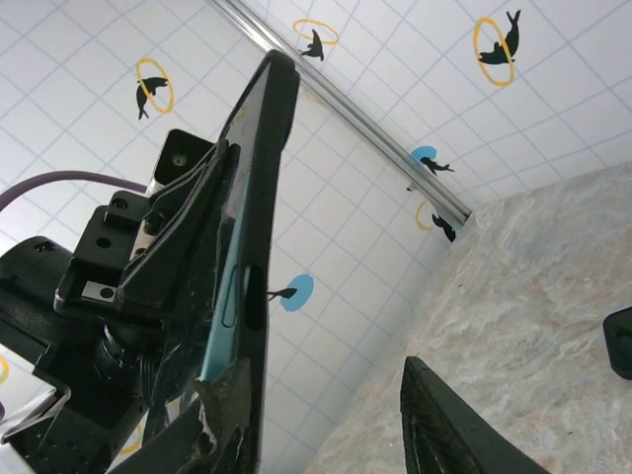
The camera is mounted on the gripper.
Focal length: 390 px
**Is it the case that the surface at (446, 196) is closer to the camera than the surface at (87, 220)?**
no

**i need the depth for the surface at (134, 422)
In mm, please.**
273

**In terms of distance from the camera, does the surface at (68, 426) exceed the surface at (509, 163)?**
no

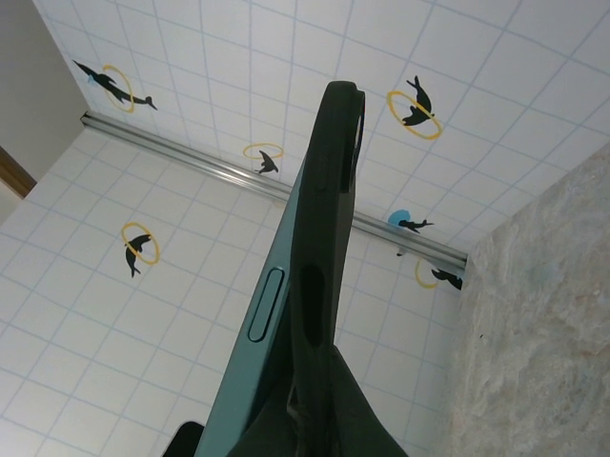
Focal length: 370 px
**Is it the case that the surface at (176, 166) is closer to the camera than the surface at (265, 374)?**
no

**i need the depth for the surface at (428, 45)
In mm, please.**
473

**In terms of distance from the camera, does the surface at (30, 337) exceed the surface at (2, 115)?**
no

